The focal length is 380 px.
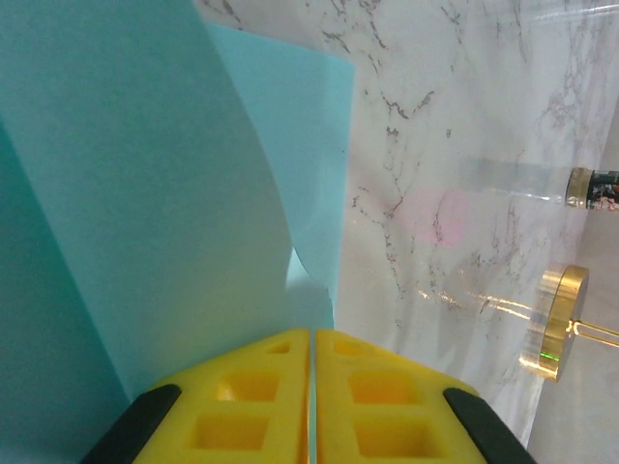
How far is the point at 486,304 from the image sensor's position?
0.227 meters

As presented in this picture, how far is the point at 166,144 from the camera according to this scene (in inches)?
2.41

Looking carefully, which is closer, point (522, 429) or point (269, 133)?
point (269, 133)

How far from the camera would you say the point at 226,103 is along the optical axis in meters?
0.068

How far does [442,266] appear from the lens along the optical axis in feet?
0.525

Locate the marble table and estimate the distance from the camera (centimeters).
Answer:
[465,144], 15.3 centimeters

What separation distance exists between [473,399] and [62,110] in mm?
74

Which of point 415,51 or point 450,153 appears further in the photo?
point 450,153

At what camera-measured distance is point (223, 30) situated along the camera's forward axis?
6.4 cm

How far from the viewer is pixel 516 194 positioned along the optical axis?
0.227 m

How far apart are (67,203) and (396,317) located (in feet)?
0.370

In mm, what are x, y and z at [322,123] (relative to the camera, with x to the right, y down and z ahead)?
(3, -25, 87)

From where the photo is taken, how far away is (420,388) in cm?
6.3

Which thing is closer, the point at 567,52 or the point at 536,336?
the point at 567,52

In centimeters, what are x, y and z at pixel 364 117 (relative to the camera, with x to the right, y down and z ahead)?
(1.5, -2.9, 9.8)

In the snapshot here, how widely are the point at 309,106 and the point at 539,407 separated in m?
0.714

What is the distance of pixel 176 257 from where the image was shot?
67mm

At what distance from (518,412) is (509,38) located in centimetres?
42.4
